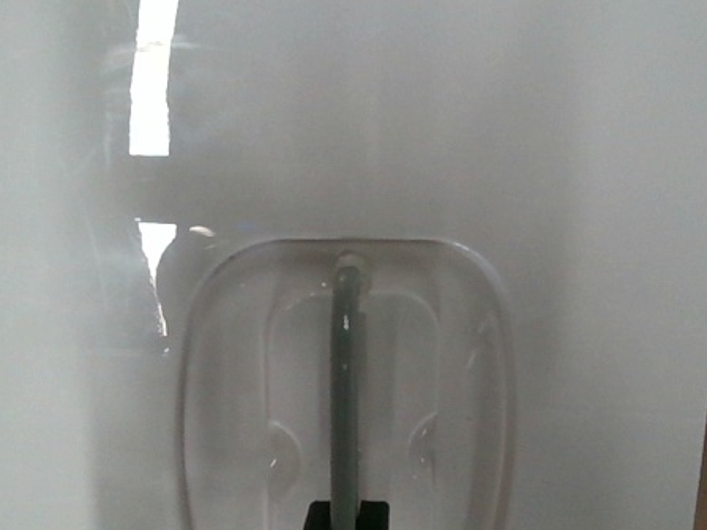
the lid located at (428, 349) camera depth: 17.9 cm
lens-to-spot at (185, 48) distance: 16.7 cm
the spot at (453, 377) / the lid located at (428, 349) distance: 1.2 cm
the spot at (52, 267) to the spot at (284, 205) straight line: 6.4 cm
